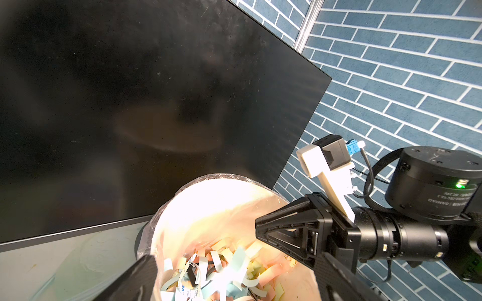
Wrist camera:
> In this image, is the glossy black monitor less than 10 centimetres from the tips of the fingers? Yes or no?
no
